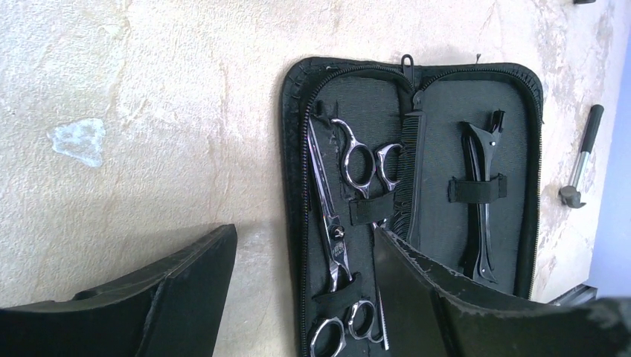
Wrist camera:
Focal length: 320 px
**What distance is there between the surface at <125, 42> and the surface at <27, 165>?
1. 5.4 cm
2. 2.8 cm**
1

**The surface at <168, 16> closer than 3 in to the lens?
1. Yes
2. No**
2

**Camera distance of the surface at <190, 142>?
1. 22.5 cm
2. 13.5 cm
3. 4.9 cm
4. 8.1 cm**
2

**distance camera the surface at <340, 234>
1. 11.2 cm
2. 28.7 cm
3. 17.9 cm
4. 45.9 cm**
3

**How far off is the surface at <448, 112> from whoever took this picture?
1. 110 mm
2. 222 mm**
2

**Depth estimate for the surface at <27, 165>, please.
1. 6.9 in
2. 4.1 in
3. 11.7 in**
2

